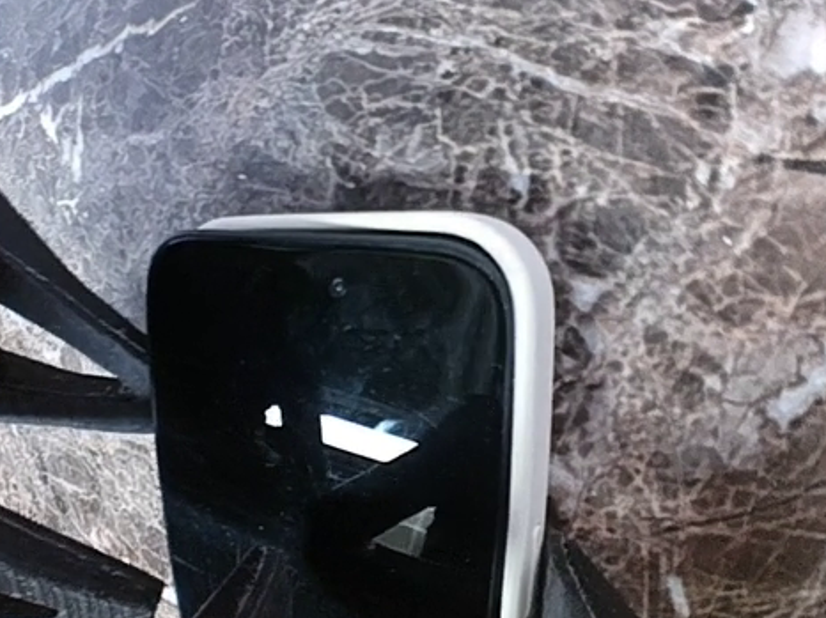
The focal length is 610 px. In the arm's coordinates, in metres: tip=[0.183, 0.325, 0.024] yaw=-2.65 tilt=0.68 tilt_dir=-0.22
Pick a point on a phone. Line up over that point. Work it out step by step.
Phone: at (339, 425)
Where the gripper would land: (413, 575)
Gap right in the image ≈ -0.010 m
Gap up in the image ≈ 0.027 m
Image right, in the arm's axes = (cos(yaw), sin(yaw)) = (cos(-2.65), sin(-2.65)) = (-0.882, -0.472)
Image up, in the arm's axes = (-sin(yaw), cos(yaw)) = (0.472, -0.882)
Move = gap right × image right + gap up × image up = -0.010 × (-0.882, -0.472) + 0.027 × (0.472, -0.882) = (0.022, -0.019) m
Goal = tip + move = (0.183, 0.325) + (0.022, -0.019) = (0.205, 0.306) m
Length of the move = √(0.022² + (-0.019)²) = 0.029 m
Lined up already (within 0.02 m)? 0.029 ≥ 0.02, so no
